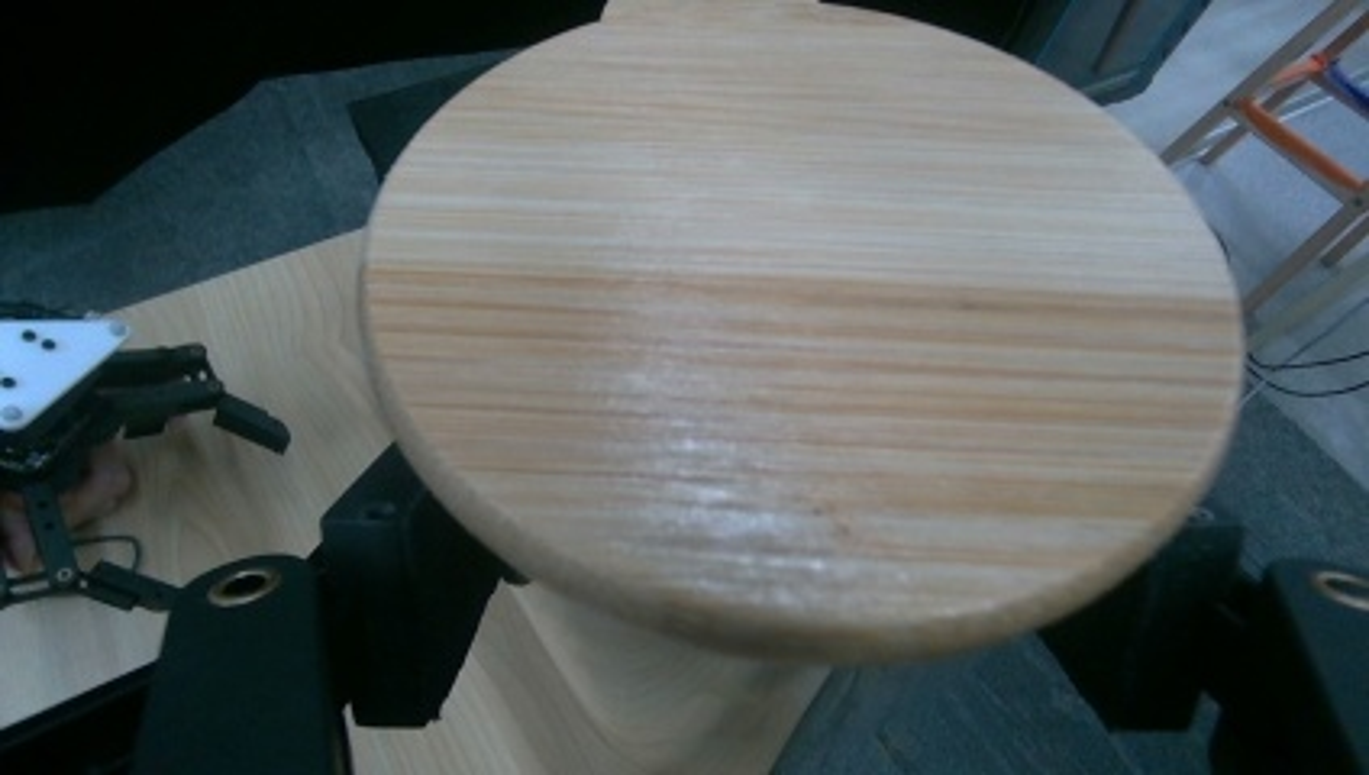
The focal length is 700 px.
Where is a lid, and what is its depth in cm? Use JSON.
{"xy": [799, 308], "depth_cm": 6.2}
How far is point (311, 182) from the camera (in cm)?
138.2
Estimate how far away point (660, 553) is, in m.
0.050
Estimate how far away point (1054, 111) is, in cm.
8.0
